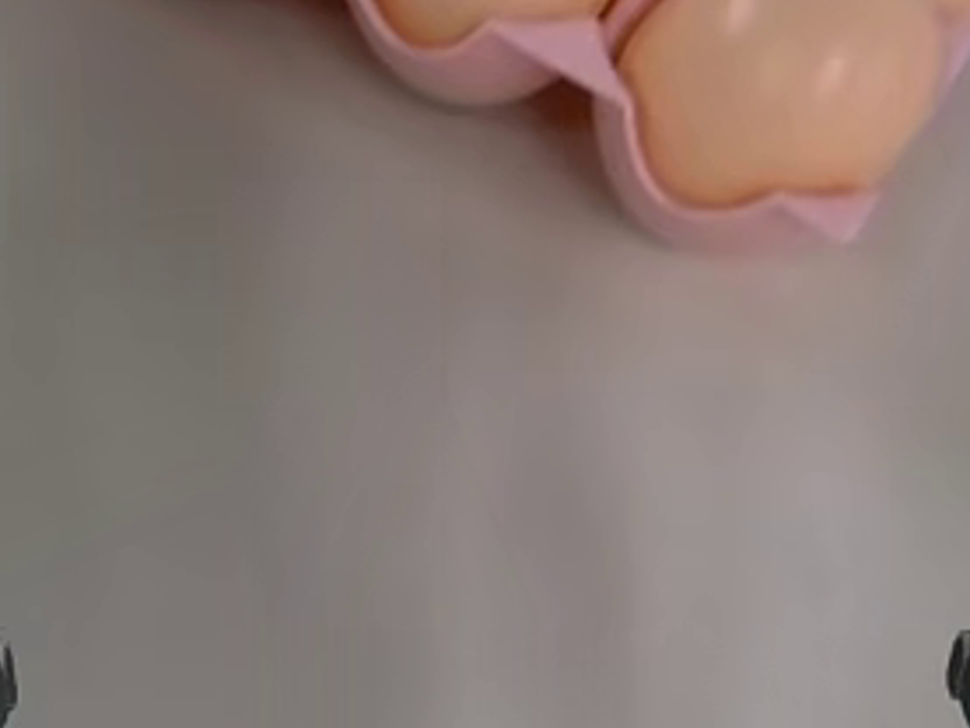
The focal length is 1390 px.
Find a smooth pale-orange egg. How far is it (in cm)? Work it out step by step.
Position in the image: (786, 68)
Endpoints: (631, 89), (944, 52)
Apparent span = √((944 - 631)² + (89 - 52)²) = 315 px
Physical span ≈ 4.6 cm
Distance = focal length × physical span / apparent span = 1390 × 4.6 / 315 = 20.3 cm
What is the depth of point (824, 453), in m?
0.213
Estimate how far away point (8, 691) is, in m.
0.110
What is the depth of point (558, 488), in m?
0.200
